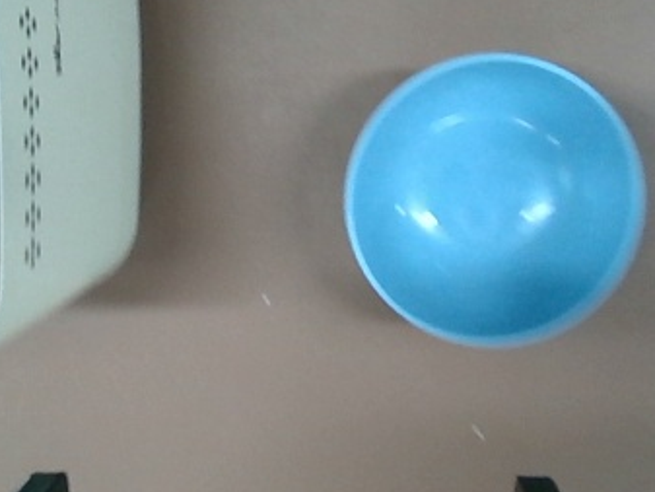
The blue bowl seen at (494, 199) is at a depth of 38.4 cm.
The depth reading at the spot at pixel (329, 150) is 39.9 cm.
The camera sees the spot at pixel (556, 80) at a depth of 34.2 cm.
